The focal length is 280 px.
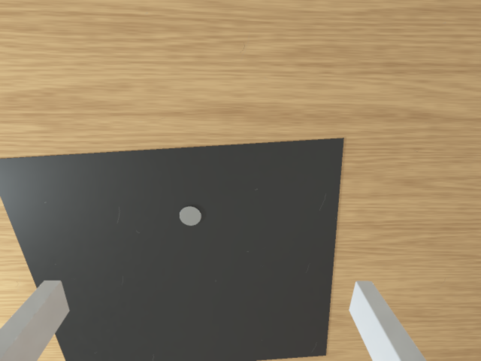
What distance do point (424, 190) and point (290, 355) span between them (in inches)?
8.60

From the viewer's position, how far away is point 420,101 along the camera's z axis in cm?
21.4

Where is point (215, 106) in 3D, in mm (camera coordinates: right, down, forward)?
(-19, -55, 210)

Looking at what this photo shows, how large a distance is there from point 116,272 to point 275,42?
9.22 inches

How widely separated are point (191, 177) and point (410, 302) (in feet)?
0.83

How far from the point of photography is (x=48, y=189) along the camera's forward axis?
22.7 centimetres

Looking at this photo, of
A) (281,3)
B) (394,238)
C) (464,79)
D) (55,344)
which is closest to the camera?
(281,3)

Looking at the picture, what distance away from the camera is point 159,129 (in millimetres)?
214

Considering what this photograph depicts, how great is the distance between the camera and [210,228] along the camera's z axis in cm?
24.6

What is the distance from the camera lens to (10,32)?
187 mm

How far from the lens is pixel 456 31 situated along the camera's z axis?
0.648ft

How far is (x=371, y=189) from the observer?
23.9 cm

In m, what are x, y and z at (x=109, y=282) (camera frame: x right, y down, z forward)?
(-0.121, 0.094, 0.262)

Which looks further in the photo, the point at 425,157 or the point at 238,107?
the point at 425,157

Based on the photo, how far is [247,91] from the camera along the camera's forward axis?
8.13 inches

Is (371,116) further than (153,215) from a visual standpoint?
No

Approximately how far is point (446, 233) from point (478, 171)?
61 mm
